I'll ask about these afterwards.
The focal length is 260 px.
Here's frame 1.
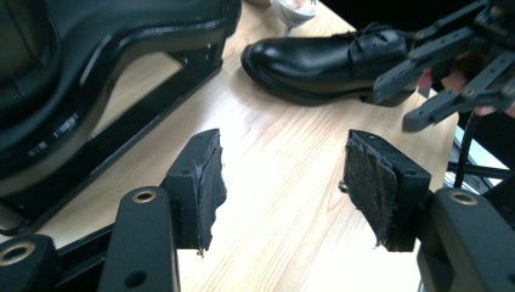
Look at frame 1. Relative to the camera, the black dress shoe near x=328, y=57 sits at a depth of 0.322 m.
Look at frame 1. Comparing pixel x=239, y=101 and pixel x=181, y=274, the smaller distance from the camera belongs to pixel x=181, y=274.
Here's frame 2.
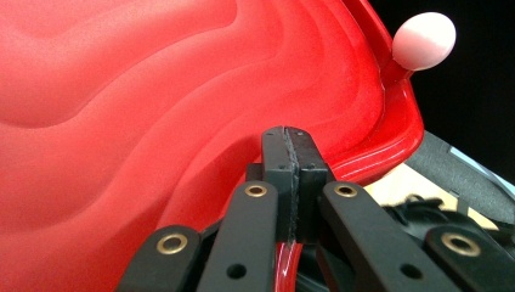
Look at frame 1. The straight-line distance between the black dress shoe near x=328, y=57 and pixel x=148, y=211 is 0.307 m.
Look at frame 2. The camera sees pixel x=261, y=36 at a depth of 0.133 m.
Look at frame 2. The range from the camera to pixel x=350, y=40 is 0.165 m.
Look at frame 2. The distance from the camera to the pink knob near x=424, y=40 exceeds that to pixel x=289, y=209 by 0.062 m.
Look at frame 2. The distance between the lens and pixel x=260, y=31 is 0.133 m.
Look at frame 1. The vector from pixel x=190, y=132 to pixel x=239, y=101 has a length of 0.077 m.
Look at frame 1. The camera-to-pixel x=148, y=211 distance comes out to 0.065 m.
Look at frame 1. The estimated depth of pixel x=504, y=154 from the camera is 1.233 m.
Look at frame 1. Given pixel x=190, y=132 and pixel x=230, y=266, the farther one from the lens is pixel x=190, y=132.
